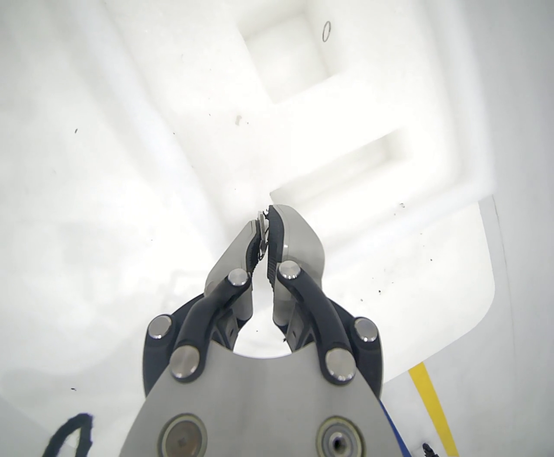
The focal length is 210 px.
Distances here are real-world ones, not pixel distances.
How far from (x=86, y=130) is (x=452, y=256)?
1.159ft

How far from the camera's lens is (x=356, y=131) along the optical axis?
0.464ft

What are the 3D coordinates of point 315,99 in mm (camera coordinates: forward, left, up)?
(135, -31, 81)

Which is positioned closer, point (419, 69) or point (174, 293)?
point (419, 69)

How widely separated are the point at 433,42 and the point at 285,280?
0.590 ft

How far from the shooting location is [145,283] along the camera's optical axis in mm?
184

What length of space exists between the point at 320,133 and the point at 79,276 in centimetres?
23.4

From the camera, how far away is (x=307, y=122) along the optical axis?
140 millimetres

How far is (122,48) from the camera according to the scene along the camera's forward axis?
13.0cm

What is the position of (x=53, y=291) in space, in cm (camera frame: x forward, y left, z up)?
(17.8, 19.8, -6.6)

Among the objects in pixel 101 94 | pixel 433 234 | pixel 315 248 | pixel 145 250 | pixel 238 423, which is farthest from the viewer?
pixel 433 234

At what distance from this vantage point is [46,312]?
184 mm

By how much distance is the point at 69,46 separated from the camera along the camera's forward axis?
0.421 feet

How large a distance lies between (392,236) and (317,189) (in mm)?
70

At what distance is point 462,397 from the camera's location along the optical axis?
1266 mm

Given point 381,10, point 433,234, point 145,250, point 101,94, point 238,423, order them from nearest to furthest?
1. point 238,423
2. point 381,10
3. point 101,94
4. point 145,250
5. point 433,234

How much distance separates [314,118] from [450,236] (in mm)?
189

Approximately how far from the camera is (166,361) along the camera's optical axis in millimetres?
62

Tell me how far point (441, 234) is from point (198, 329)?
0.240 meters

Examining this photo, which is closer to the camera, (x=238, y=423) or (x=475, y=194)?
(x=238, y=423)

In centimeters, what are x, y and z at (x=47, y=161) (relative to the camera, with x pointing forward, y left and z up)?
(14.8, 17.0, 4.6)

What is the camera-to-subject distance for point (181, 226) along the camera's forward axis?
0.173m

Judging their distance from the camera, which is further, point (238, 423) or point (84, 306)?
point (84, 306)
